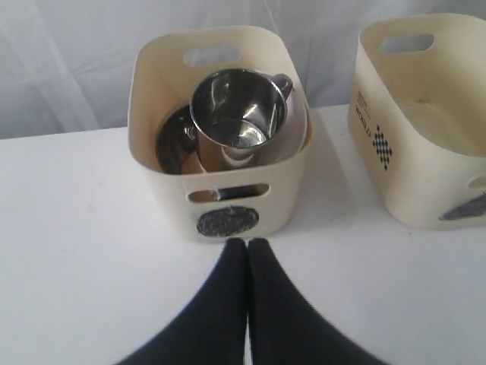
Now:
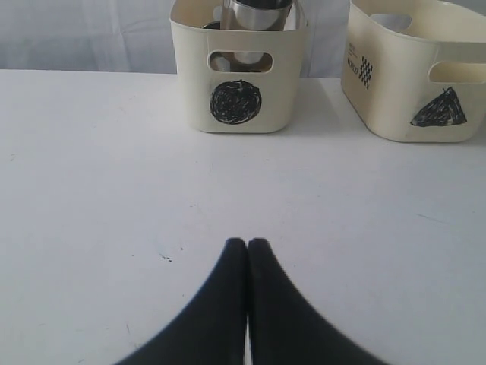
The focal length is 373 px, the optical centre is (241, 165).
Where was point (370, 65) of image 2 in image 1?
[388, 146]
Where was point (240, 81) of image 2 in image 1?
[230, 207]
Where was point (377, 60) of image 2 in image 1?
[398, 150]
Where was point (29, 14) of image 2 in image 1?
out of view
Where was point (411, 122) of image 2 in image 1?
[442, 218]
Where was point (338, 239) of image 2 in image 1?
out of view
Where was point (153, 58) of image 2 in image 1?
[117, 95]
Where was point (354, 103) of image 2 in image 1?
[366, 163]
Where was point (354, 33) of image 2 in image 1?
[364, 85]
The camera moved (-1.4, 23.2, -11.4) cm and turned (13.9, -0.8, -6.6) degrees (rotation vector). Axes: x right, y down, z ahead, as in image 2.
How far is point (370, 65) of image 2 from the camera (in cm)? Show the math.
Same point in image 1: (388, 146)
Lens distortion: small
With the camera's turn undone = (388, 146) rotated by (-13.9, 0.8, 6.6) degrees = (393, 255)
Parallax in y = 255 - 65 = 190 px
Pixels from centre = 255 - 165 = 90 px
Depth = (focal length × move down - pixels from centre × move ahead) / parallax = (373 × 23.2 - 90 × (-11.4)) / 190 = (8653.6 - (-1026)) / 190 = 9679.6 / 190 = 50.9 cm
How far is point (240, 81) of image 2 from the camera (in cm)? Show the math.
Same point in image 1: (230, 207)
Lens distortion: small
With the camera's turn undone = (230, 207) rotated by (-13.9, 0.8, 6.6) degrees = (224, 302)
Parallax in y = 302 - 81 = 221 px
Pixels from centre = 302 - 165 = 137 px
Depth = (focal length × move down - pixels from centre × move ahead) / parallax = (373 × 23.2 - 137 × (-11.4)) / 221 = (8653.6 - (-1561.8)) / 221 = 10215.4 / 221 = 46.2 cm
